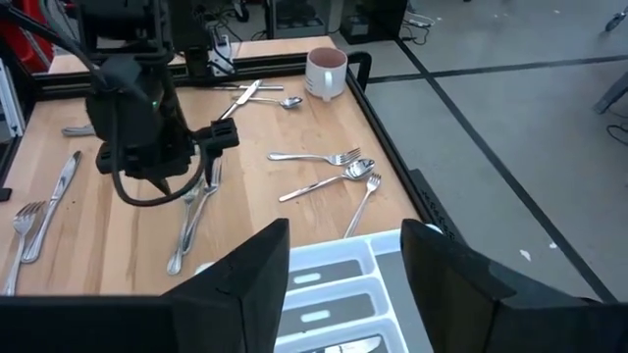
depth margin point <130, 235> over point <149, 18> (metres)	0.208
camera-to-point <585, 180> distance (metres)	1.877
nearest to cam (point <177, 34>|point <494, 230>)	point <177, 34>
proximity winner point <317, 287> vs point <74, 143>	point <317, 287>
Euclidean distance point <585, 180> to point <74, 143> (metres)	2.443
